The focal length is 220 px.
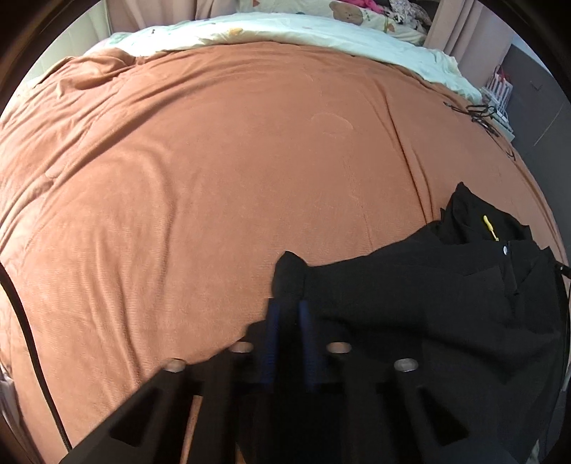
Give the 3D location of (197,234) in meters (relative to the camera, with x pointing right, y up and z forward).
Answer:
(-0.064, 0.008, 0.149)

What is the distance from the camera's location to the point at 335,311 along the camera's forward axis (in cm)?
12.6

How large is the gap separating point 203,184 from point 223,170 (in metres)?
0.02

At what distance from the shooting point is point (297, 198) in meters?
0.17

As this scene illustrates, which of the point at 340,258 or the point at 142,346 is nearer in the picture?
the point at 142,346

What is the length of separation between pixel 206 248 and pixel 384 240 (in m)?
0.14

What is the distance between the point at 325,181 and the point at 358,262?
0.259ft

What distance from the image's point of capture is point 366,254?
0.519 ft

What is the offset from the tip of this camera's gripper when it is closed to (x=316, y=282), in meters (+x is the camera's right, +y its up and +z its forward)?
(0.019, 0.011, 0.007)

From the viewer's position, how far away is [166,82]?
10.08 inches

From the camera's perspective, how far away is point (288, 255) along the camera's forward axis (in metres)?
0.14

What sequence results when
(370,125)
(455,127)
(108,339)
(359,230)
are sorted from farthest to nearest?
(455,127), (370,125), (359,230), (108,339)

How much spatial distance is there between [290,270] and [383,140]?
0.21 metres

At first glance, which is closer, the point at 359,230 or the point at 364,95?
the point at 359,230

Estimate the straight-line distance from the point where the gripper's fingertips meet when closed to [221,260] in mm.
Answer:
52

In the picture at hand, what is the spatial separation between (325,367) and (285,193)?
13.6 cm

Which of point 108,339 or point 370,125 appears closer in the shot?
point 108,339

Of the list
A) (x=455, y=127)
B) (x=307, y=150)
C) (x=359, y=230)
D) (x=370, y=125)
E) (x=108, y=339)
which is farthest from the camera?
(x=455, y=127)

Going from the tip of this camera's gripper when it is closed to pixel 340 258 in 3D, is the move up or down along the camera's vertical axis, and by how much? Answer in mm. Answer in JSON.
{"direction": "up", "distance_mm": 26}

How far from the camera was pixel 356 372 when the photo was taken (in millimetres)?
61

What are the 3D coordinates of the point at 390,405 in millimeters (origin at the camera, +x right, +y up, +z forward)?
(34, -52, 51)

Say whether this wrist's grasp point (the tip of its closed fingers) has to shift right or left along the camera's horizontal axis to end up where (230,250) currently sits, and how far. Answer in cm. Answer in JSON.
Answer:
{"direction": "left", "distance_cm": 3.8}

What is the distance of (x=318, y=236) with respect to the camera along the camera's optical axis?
160mm

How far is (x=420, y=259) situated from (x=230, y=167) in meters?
0.17

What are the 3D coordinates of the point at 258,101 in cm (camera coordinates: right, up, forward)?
(-3.6, 18.7, 23.8)

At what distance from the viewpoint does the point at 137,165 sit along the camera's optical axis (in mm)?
174

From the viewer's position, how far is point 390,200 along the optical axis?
0.614 ft
